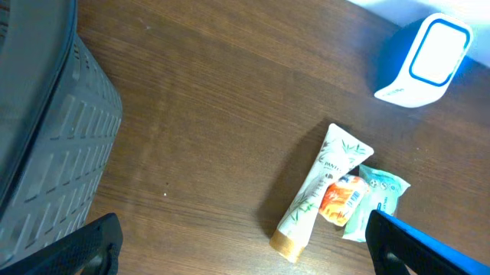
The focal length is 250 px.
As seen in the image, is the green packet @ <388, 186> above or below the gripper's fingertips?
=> Above
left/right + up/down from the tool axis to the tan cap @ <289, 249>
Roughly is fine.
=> 6 cm to the right / 22 cm down
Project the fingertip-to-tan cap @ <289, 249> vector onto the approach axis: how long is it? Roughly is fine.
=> 18 cm
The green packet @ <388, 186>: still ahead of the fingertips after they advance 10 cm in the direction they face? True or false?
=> True
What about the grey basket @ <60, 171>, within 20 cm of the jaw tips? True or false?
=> True
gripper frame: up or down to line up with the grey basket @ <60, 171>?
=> Down
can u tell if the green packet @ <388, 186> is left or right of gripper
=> Right
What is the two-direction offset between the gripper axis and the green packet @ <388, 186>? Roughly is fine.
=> 22 cm to the right / 16 cm down
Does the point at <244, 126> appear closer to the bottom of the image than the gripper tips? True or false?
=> False
